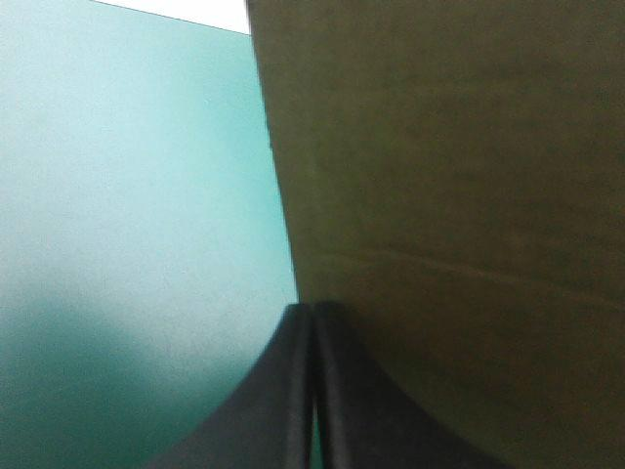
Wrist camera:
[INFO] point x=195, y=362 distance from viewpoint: 42 centimetres
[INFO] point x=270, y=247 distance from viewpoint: 57 centimetres
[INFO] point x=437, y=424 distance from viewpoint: 7 centimetres
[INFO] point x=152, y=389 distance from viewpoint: 38 centimetres
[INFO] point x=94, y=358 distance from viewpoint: 36 centimetres
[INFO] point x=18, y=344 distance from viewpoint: 33 centimetres
